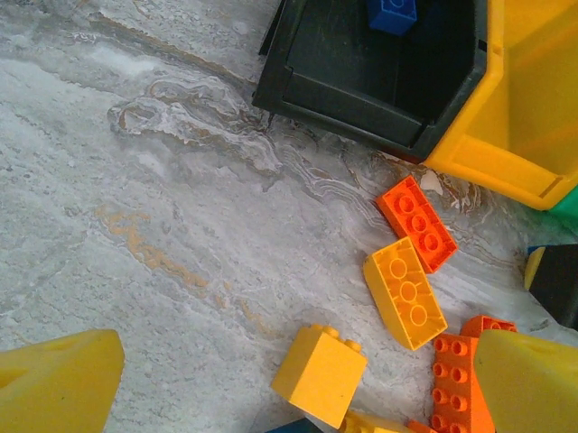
Pushing the yellow cube lego near column 318, row 374 to the yellow-orange bin near column 533, row 90 moves it, in depth from the camera, farther
The direction the orange lego near column 415, row 221 must move sideways to be horizontally centred in the image is left.
Horizontal side of the yellow-orange bin near column 533, row 90 where the fingertips appear: left
Best lateral move for the gripper to clear the black bin near column 361, row 99: left.
Compared with the yellow-orange bin near column 533, row 90, the yellow cube lego near column 318, row 374 sits to the left in the photo.
Looking at the image, the yellow cube lego near column 318, row 374 is positioned relative to the overturned yellow lego near column 404, row 290 in this vertical direction: down.
Toward the blue lego near column 391, row 13, the yellow-orange bin near column 533, row 90 must move in the image in this vertical direction: up.
If the yellow-orange bin near column 533, row 90 were picked up and set down at the overturned yellow lego near column 404, row 290, it would have traveled across the image to the left.
